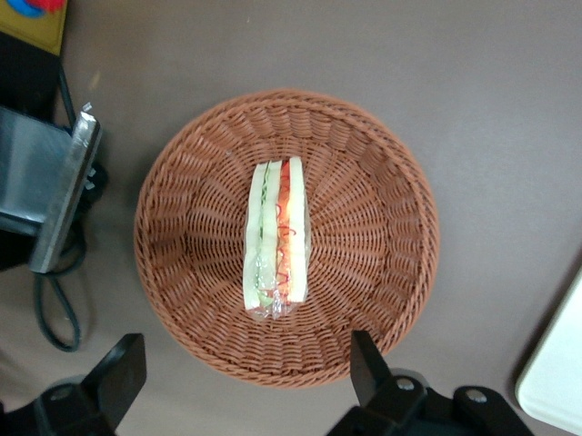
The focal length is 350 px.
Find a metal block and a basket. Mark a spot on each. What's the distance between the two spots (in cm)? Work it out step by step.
Metal block: pixel (55, 195), depth ≈ 31.5 cm
Basket: pixel (183, 245), depth ≈ 38.6 cm
Offset in the image plane ≈ 10.5 cm
Depth offset = 38.6 - 31.5 = 7.1 cm
Total distance = sqrt(offset in the image plane^2 + depth offset^2) = sqrt(10.5^2 + 7.1^2) = 12.7 cm
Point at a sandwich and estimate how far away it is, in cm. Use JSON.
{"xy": [277, 243], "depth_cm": 29.1}
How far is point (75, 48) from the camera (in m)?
0.369
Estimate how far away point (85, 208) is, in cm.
38.7
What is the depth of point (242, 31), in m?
0.358
